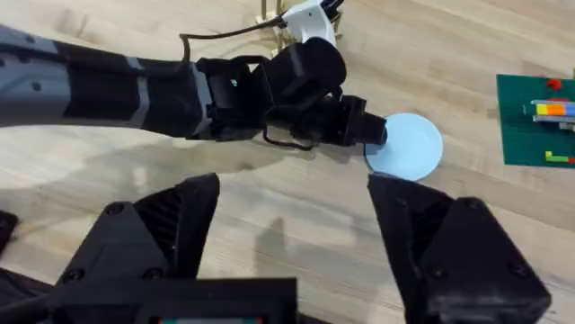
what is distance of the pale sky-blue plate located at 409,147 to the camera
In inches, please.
I'd estimate 21 in.
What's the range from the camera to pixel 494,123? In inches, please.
22 in.
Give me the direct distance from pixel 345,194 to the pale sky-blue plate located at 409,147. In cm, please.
Roughly 13 cm.
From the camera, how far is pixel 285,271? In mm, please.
Estimated at 484 mm.
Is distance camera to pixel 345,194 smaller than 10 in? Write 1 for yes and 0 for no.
0
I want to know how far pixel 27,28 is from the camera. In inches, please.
That's 21 in.
